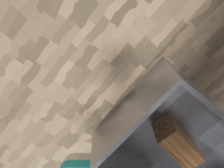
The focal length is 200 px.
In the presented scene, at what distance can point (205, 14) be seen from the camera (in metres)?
0.279

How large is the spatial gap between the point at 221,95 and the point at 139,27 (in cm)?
18.1

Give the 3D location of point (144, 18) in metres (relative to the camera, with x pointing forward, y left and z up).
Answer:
(0.279, -0.045, 0.090)

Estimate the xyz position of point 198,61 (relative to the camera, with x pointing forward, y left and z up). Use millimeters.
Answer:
(307, -133, 34)

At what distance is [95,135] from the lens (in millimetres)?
340

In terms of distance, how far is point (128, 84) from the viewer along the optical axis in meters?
0.320

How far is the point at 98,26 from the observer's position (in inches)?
11.10

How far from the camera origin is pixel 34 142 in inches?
14.29

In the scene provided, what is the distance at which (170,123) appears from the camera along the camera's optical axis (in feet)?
1.039

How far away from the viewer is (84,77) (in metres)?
0.313

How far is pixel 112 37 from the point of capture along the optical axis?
289mm

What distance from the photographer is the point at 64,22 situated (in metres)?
0.279

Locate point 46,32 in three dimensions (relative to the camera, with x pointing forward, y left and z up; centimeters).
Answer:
(28.4, 9.1, 7.1)

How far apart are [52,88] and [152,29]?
0.572 ft
